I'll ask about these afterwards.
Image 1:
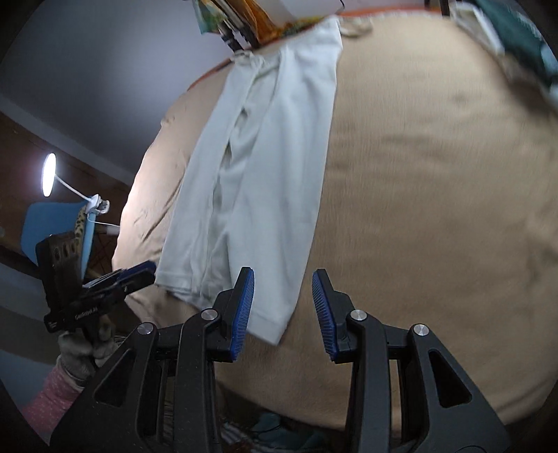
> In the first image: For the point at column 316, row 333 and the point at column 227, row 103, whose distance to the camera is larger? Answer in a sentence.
Comparing the point at column 227, row 103 and the point at column 316, row 333, the more distant object is the point at column 227, row 103.
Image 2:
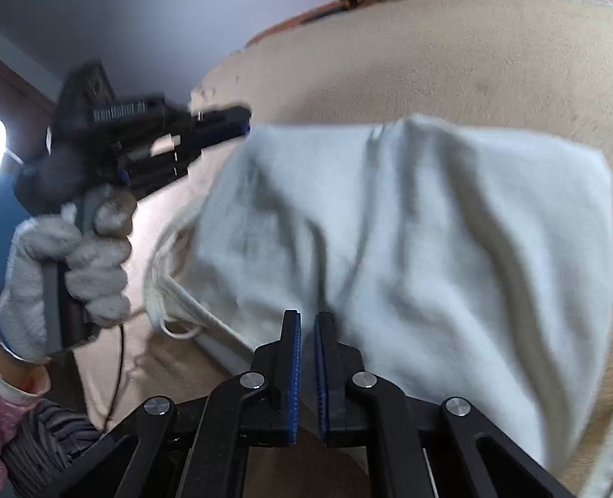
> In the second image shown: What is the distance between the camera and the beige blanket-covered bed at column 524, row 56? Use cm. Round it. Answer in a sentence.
The estimated depth of the beige blanket-covered bed at column 524, row 56 from the camera is 13 cm.
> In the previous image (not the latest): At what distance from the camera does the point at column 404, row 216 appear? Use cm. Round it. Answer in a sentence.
The z-distance from the camera to the point at column 404, row 216 is 13 cm.
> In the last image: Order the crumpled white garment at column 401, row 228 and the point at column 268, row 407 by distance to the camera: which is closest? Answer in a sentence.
Looking at the crumpled white garment at column 401, row 228 and the point at column 268, row 407, what sits nearer the lens is the point at column 268, row 407.
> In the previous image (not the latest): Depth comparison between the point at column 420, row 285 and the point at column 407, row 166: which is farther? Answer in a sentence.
Between the point at column 407, row 166 and the point at column 420, row 285, the one that lies farther from the camera is the point at column 407, row 166.
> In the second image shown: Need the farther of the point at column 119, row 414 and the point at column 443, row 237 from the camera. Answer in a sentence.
When the point at column 119, row 414 and the point at column 443, row 237 are compared by camera distance, the farther is the point at column 119, row 414.
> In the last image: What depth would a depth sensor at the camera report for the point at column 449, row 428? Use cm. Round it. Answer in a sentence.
By my estimate, the point at column 449, row 428 is 6 cm from the camera.
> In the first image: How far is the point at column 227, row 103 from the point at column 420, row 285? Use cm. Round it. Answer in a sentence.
The Euclidean distance from the point at column 227, row 103 to the point at column 420, row 285 measures 34 cm.
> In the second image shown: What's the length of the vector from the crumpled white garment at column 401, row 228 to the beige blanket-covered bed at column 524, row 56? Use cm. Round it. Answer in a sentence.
The distance separating the crumpled white garment at column 401, row 228 and the beige blanket-covered bed at column 524, row 56 is roughly 16 cm.
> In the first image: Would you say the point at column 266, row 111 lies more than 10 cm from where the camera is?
Yes.
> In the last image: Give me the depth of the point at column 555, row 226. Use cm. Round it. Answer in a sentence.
The estimated depth of the point at column 555, row 226 from the camera is 9 cm.
